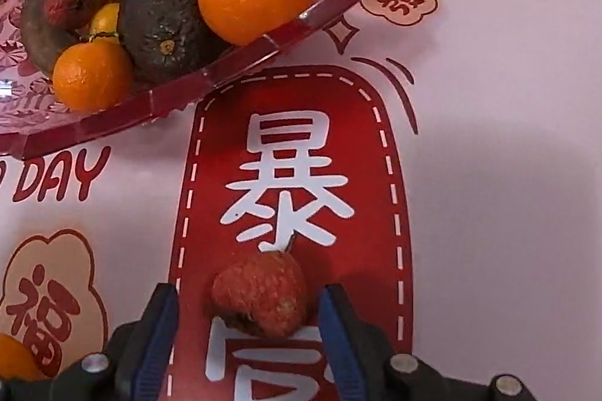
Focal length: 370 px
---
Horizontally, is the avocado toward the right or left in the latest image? left
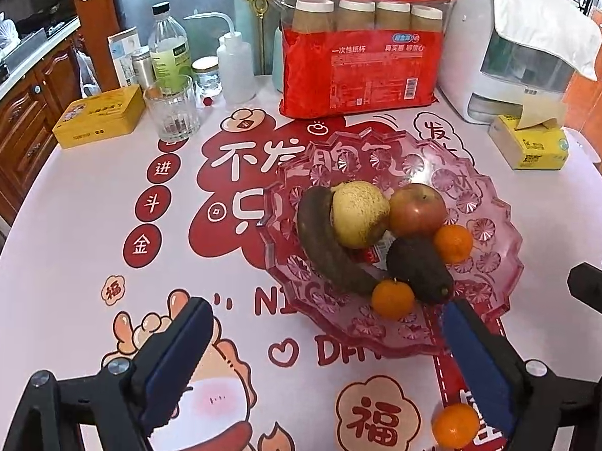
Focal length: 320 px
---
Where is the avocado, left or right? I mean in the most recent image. right
